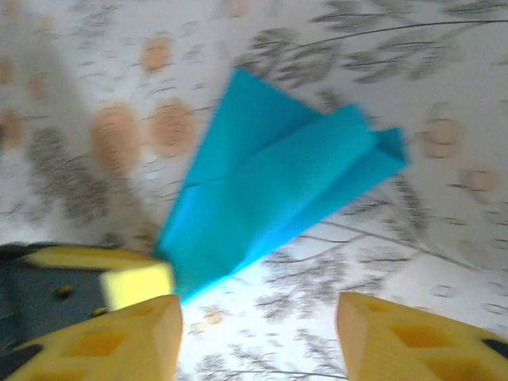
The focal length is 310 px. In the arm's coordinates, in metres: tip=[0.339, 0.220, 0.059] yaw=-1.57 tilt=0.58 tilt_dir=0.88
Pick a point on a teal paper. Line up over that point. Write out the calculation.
Teal paper: pixel (278, 166)
Where the gripper would land: (306, 263)
Error right in the picture ≈ -0.009 m
Error up in the picture ≈ 0.042 m
Picture right, in the arm's axes = (cos(yaw), sin(yaw)) = (cos(-1.57), sin(-1.57)) = (0.001, -1.000)
Picture up, in the arm's axes = (-sin(yaw), cos(yaw)) = (1.000, 0.001)
Move = error right × picture right + error up × picture up = -0.009 × (0.001, -1.000) + 0.042 × (1.000, 0.001) = (0.042, 0.009) m
New position = tip + move = (0.339, 0.220) + (0.042, 0.009) = (0.381, 0.229) m
Distance to move = √(0.042² + 0.009²) = 0.043 m
Already lined up (within 0.02 m)? 0.043 ≥ 0.02, so no
